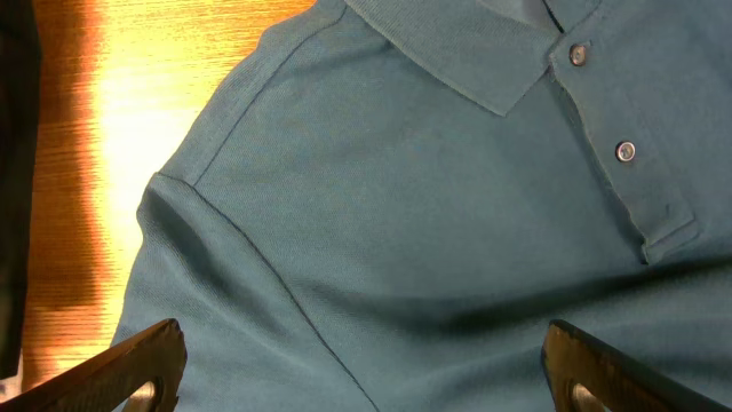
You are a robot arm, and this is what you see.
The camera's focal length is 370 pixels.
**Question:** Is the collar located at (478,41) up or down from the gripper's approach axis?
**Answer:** Shift up.

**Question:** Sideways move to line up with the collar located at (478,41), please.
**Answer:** 5.6cm right, roughly.

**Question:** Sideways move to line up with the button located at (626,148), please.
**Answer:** 13.0cm right, roughly.

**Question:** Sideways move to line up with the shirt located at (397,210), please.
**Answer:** 1.7cm right, roughly.

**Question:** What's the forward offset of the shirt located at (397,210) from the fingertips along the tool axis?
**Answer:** I'd say 10.8cm.

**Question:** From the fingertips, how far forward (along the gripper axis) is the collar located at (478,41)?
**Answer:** Something like 12.9cm.

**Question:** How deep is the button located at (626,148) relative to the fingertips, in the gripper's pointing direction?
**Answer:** About 10.7cm along the axis.

